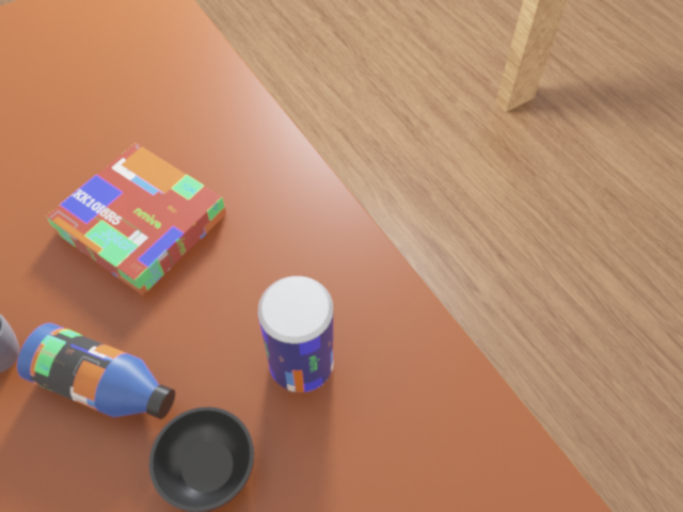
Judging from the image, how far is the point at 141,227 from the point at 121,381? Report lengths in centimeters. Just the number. 19.2
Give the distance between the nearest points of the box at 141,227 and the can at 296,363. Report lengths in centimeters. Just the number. 15.6
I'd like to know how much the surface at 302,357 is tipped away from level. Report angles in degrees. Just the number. 90
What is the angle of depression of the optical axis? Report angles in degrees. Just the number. 57
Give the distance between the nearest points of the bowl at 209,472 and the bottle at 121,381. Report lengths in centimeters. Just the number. 1.1
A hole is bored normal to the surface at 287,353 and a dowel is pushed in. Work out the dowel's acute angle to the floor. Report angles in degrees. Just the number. 0
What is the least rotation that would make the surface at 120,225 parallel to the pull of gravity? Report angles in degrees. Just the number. 90
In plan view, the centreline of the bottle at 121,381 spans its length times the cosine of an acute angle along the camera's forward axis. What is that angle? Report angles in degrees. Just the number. 69
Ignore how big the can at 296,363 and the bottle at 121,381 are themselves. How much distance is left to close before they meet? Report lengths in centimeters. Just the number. 9.2
